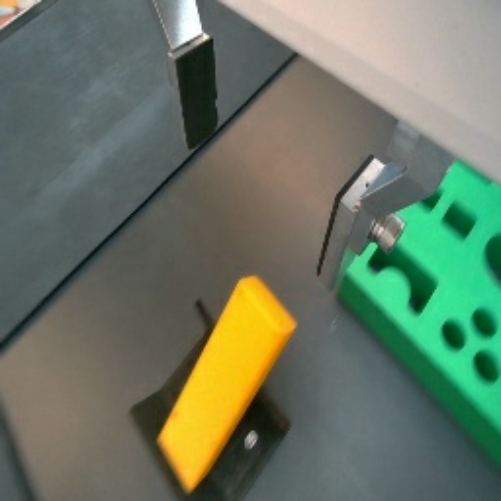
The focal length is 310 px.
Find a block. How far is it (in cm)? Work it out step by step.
Position in the image: (253, 329)
Edge pixels: (195, 370), (250, 400)
Apparent span = √((250 − 195)² + (400 − 370)²) = 63 px
Actual span ≈ 5.3 cm
Distance = focal length × actual span ÷ apparent span = 310 × 5.3 ÷ 63 = 26.1 cm
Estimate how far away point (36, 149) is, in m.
0.365
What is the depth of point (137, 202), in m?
0.417
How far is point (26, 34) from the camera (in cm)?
35.3
